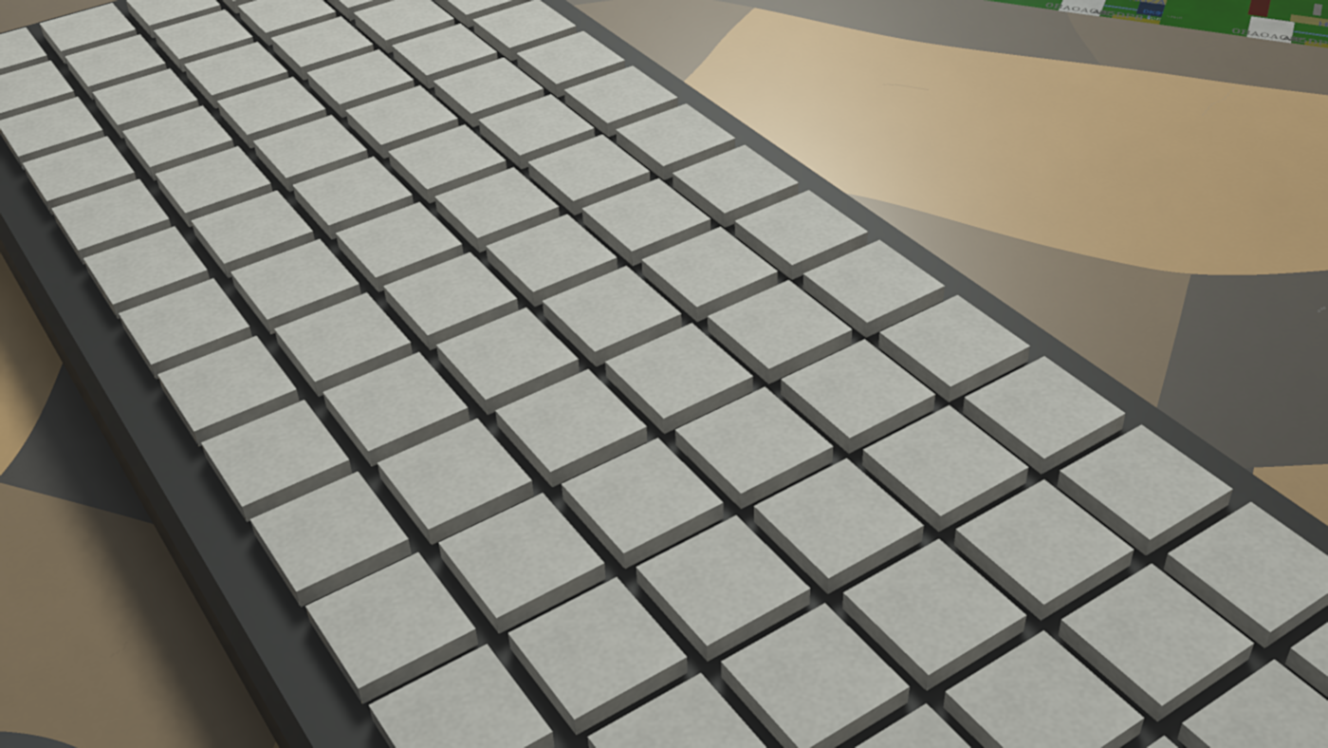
farther target (the point at x=923, y=111, the point at x=1088, y=682)	The point at x=923, y=111.
line length the point at x=229, y=394 to the point at x=659, y=279	70 mm.
Distance (the point at x=532, y=35, the point at x=1088, y=682)	187 mm.
the point at x=659, y=279 vs the point at x=1027, y=628 farther	The point at x=659, y=279.
range to the point at x=1190, y=386	240 mm.
